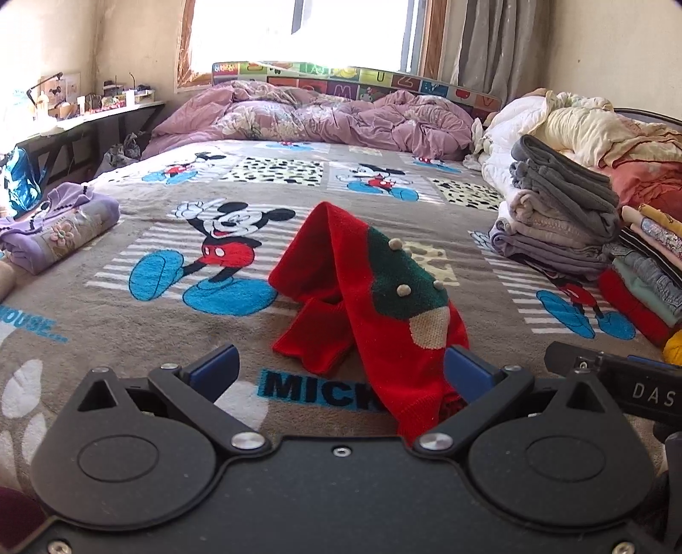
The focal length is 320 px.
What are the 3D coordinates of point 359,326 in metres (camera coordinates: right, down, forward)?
(0.014, 0.044, 0.272)

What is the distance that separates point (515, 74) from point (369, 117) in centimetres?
99.6

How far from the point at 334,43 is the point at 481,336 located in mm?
1840

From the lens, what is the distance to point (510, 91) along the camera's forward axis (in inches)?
58.80

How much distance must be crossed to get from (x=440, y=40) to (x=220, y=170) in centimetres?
152.2

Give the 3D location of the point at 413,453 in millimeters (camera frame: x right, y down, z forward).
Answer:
(14, 37, 57)

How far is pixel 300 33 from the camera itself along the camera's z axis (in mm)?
1450

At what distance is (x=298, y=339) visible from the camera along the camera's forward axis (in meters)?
0.31

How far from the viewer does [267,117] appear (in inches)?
52.55

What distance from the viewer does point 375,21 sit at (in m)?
1.44

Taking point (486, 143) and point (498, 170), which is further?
point (486, 143)

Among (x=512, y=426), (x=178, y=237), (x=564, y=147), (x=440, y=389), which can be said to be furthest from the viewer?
(x=564, y=147)

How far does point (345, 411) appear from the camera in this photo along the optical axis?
24.9cm

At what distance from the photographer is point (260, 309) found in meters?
0.35

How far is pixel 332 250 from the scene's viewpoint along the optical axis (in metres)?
0.32

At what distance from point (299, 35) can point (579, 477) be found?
2041mm

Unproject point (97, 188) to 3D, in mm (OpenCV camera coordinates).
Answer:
(-712, -251, 694)

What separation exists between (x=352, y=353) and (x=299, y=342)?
0.175ft

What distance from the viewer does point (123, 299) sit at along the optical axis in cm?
32.1

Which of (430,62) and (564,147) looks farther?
(430,62)

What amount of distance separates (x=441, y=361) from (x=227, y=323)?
0.716 feet

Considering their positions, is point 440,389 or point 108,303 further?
point 108,303

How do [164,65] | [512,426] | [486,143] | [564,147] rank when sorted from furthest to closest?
[164,65] → [486,143] → [564,147] → [512,426]
